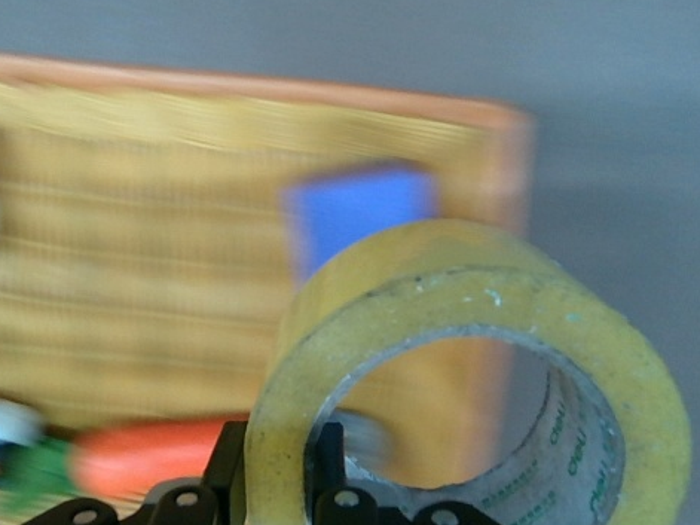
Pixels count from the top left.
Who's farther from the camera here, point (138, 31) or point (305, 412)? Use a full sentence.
Between point (138, 31) and point (305, 412), the object deeper in the scene is point (138, 31).
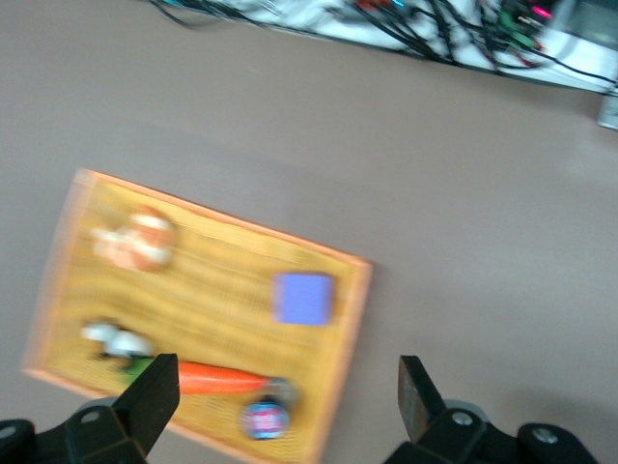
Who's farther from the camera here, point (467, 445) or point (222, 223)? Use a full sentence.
Between point (467, 445) and point (222, 223), the object deeper in the scene is point (222, 223).
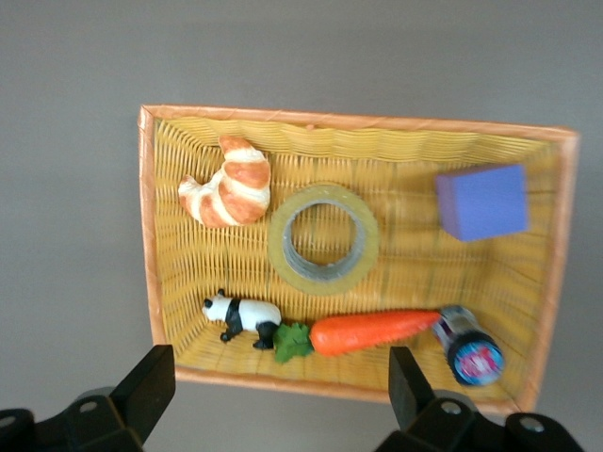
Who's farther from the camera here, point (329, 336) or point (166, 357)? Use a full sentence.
Between point (329, 336) and point (166, 357), the object deeper in the scene is point (329, 336).
